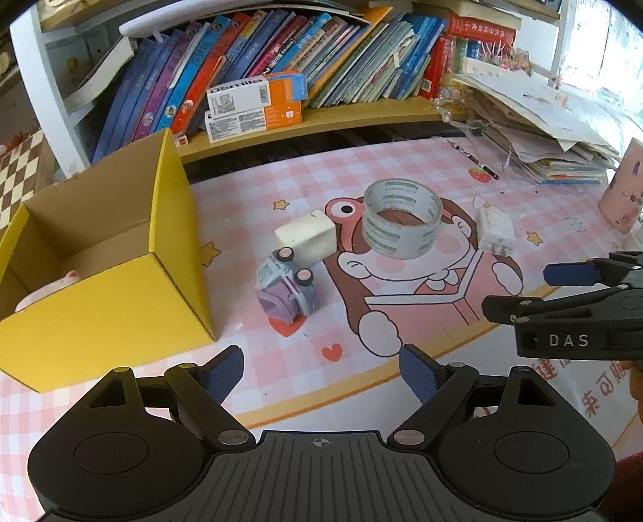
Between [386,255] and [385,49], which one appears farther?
[385,49]

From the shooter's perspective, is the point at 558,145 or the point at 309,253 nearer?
the point at 309,253

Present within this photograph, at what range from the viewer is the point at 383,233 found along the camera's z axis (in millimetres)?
280

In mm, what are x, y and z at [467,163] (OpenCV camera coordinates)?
(232, -182, 416)

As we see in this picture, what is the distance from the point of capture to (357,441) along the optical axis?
0.059 metres

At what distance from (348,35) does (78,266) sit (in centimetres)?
53.5

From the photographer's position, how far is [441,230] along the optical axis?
321 mm

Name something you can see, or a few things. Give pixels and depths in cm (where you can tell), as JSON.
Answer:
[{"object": "cream block", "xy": [307, 239], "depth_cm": 26.4}, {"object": "yellow cardboard box", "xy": [177, 289], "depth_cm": 18.1}, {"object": "white charger plug", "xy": [494, 231], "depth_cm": 28.4}, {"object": "clear tape roll", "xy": [402, 217]}, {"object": "toy car", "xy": [287, 287], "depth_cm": 23.6}, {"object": "pink cup", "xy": [623, 188]}]

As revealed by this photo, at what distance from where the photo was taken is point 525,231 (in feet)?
1.055

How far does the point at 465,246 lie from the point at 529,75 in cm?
52.5

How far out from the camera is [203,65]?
33.9 cm

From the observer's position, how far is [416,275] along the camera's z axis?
0.932ft

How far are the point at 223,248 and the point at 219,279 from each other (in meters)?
0.043

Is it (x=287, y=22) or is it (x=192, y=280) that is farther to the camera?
(x=287, y=22)

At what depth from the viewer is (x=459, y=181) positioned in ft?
1.262

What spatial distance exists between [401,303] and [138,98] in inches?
18.49

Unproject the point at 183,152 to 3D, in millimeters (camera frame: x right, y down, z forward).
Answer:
(-209, -187, 387)

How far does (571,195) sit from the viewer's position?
1.240ft
